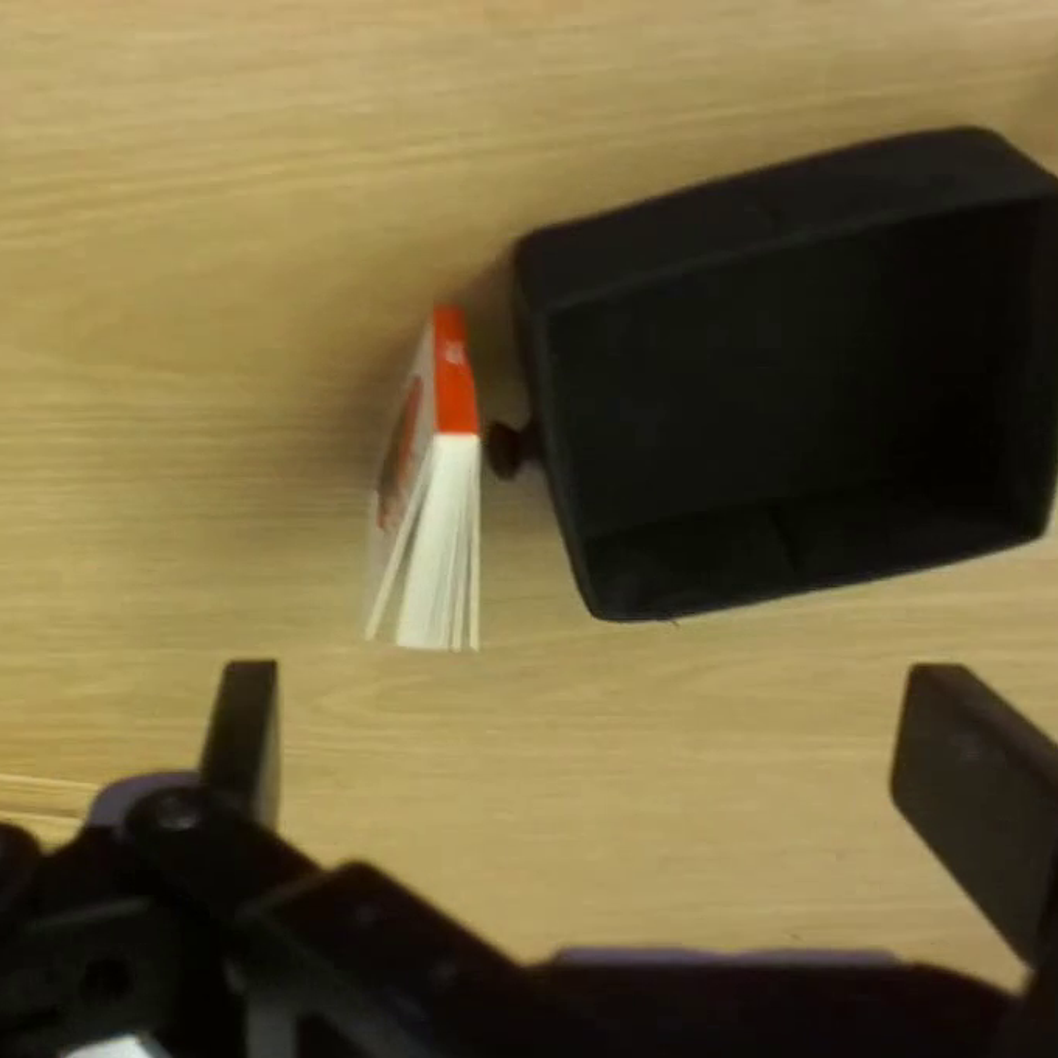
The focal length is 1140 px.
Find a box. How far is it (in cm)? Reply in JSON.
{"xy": [786, 216], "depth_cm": 37.0}
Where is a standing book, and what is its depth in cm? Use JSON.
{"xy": [441, 483], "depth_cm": 36.9}
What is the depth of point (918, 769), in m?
0.156
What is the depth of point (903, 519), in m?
0.436
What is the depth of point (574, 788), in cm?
57.9
